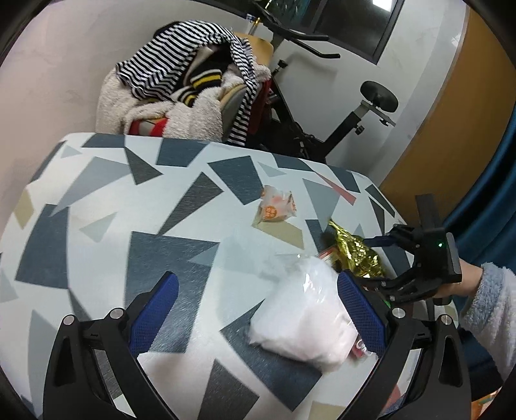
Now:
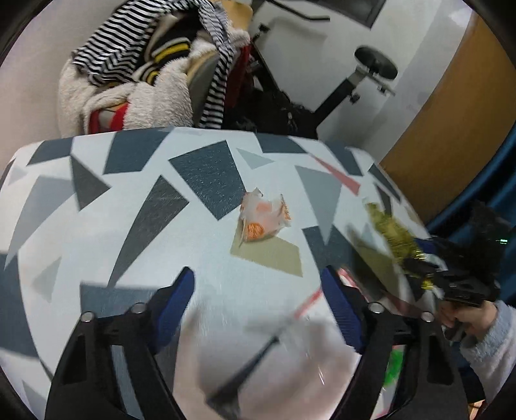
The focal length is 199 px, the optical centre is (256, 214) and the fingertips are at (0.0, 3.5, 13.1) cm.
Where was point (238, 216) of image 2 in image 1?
[258, 204]
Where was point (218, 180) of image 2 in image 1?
[244, 181]
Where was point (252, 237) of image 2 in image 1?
[268, 217]
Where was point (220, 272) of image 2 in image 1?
[243, 237]
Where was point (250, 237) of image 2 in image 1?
[266, 216]
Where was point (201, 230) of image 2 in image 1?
[231, 209]
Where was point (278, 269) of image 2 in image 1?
[286, 241]
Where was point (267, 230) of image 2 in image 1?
[279, 214]
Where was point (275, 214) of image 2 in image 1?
[285, 201]
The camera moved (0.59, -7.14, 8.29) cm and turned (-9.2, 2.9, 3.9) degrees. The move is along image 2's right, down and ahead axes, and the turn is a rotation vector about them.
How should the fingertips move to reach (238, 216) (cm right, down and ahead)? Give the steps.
Match in image 1: (258, 204)
Lens distortion: small
Corrected for the turn = (258, 204) rotated by (9.2, -2.9, -3.9) degrees = (246, 172)
Parallax in y = 172 - 216 = -44 px
Pixels from centre = 172 - 214 = -42 px
Depth = (focal length * move down - pixels from centre * move ahead) / parallax = (199 * (-7.14) - (-42) * 8.29) / (-44) = (-1420.86 - (-348.18)) / (-44) = -1072.68 / (-44) = 24.4 cm
Right of the camera = (x - centre x) * depth / focal length = (238 - 256) * 24.4 / 199 = -2.2 cm
Down from the camera = (y - centre y) * depth / focal length = (216 - 214) * 24.4 / 199 = 0.2 cm
Offset = (right, down, depth) - fingertips = (-2.2, 0.2, 24.4) - (0.0, 3.5, 13.1) = (-2.2, -3.3, 11.3) cm
Between the fingers? no
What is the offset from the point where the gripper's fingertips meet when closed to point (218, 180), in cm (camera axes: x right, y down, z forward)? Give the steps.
Match in image 1: (244, 181)
Lens distortion: small
Corrected for the turn = (244, 181) rotated by (9.2, -2.9, -3.9) degrees = (230, 148)
Parallax in y = 148 - 180 = -32 px
Pixels from centre = 148 - 214 = -66 px
Depth = (focal length * move down - pixels from centre * move ahead) / parallax = (199 * (-7.14) - (-66) * 8.29) / (-32) = (-1420.86 - (-547.14)) / (-32) = -873.72 / (-32) = 27.3 cm
Right of the camera ~ -5.4 cm
Down from the camera ~ -4.8 cm
Offset = (right, down, depth) - fingertips = (-5.4, -4.8, 27.3) - (0.0, 3.5, 13.1) = (-5.4, -8.3, 14.2) cm
Between the fingers? no
